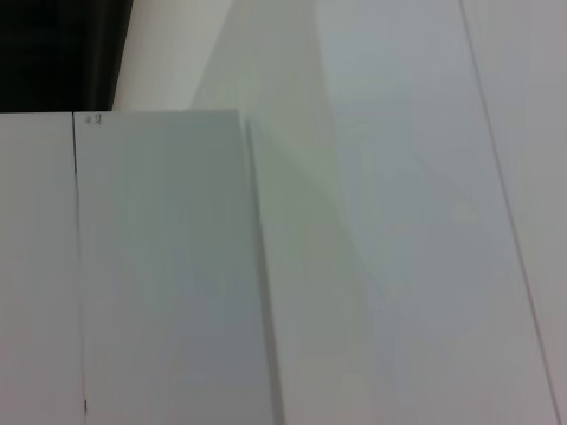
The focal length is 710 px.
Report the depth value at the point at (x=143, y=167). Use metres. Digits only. 1.502
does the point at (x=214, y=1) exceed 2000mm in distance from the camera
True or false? False.
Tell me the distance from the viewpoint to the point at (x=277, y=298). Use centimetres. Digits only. 138.5
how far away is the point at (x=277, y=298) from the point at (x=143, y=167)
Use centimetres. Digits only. 40.3
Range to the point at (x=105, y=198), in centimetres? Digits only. 147.0
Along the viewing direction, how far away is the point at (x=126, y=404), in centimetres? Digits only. 136.6
